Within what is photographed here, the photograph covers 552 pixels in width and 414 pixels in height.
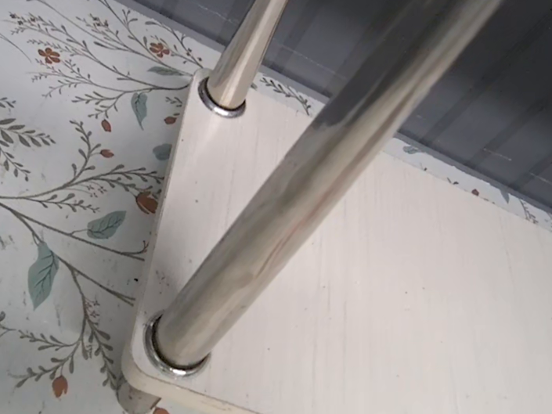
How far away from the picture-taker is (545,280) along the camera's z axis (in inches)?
15.44

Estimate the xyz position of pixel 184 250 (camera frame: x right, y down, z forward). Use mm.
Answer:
(-46, 20, 254)

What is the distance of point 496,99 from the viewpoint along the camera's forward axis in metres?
0.552

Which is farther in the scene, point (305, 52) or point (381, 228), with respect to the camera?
point (305, 52)

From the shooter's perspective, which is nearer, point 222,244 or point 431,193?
point 222,244

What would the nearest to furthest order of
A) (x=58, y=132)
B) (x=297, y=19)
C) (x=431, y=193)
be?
(x=58, y=132)
(x=431, y=193)
(x=297, y=19)

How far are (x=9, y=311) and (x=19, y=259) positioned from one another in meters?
0.030

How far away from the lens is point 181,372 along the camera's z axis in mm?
216

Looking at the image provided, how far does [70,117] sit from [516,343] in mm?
309

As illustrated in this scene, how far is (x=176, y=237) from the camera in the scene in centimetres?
25.5

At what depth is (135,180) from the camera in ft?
1.137

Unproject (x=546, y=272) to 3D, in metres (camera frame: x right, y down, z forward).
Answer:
(0.178, 0.045, 0.398)

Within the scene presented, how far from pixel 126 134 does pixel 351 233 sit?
16.6 cm

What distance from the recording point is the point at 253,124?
13.02 inches

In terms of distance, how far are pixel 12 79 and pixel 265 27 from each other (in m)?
0.177

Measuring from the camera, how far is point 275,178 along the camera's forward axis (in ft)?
0.493

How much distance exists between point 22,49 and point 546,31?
41.9cm

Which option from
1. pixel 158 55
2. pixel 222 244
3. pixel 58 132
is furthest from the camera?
pixel 158 55

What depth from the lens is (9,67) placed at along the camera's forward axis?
345mm

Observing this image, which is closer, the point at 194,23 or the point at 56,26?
the point at 56,26

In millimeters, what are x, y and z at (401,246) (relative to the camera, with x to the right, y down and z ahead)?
(71, 24, 337)

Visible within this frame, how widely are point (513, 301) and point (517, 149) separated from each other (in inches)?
10.51

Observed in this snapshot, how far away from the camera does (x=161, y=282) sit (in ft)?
0.777
